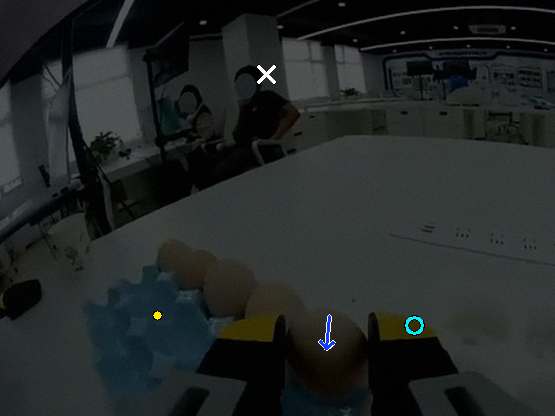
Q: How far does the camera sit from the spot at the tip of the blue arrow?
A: Around 9.0 centimeters
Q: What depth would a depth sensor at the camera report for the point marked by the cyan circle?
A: Around 8.4 centimeters
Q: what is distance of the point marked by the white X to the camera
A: Around 396.3 centimeters
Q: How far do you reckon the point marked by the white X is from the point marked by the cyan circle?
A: Around 449.1 centimeters
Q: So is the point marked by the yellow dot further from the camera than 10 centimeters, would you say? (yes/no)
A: Yes
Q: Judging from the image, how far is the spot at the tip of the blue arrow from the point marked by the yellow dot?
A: Around 14.6 centimeters
